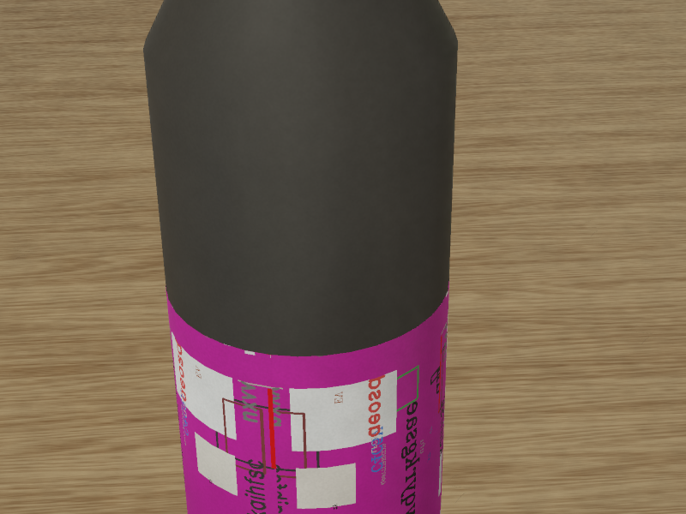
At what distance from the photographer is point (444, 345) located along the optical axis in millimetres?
398

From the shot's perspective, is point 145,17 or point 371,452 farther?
point 145,17

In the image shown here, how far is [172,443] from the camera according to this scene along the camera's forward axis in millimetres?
1918

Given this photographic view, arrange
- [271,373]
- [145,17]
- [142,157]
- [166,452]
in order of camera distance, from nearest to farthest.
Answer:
[271,373] → [166,452] → [142,157] → [145,17]

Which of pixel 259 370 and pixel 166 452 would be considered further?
pixel 166 452

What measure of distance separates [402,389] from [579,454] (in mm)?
1563

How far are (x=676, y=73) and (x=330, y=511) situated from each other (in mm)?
2904

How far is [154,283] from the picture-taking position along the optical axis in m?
2.312

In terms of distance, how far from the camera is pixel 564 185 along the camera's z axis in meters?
2.623

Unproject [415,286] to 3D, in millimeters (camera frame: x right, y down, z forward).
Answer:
(21, 8, 365)

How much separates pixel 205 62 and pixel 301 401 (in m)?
0.103

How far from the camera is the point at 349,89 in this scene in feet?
1.058

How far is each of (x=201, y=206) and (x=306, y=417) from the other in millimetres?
71

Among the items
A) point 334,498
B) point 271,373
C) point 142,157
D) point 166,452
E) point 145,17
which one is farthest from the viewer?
point 145,17

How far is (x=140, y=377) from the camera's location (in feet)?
6.771

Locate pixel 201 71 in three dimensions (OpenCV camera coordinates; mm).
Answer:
(-36, -48, 328)

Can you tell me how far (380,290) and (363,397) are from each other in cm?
3.6

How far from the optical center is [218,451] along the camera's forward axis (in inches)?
15.38

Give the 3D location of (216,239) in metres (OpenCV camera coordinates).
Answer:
(-0.035, -0.005, 0.349)

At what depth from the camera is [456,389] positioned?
79.80 inches

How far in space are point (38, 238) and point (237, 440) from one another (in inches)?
84.61

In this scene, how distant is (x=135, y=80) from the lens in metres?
3.125
